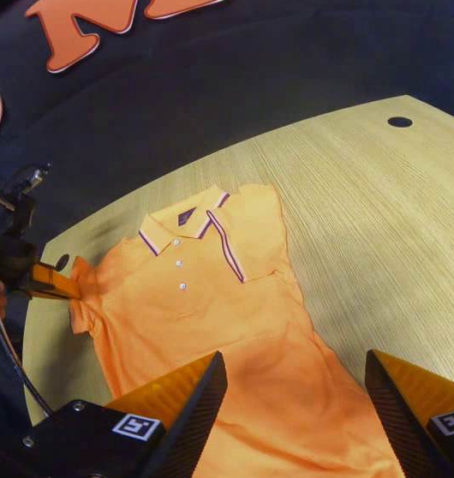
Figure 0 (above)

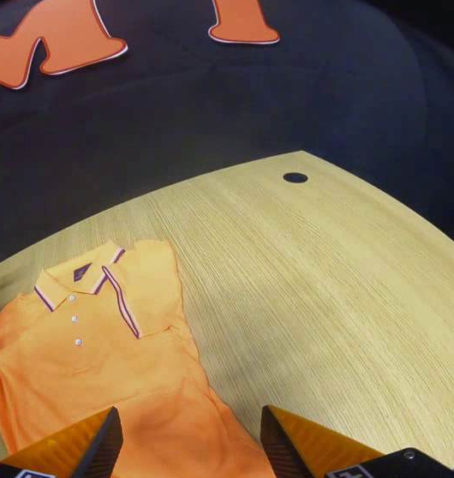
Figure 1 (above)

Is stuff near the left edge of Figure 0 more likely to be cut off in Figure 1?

yes

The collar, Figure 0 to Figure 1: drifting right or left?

left

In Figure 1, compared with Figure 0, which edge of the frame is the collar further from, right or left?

right

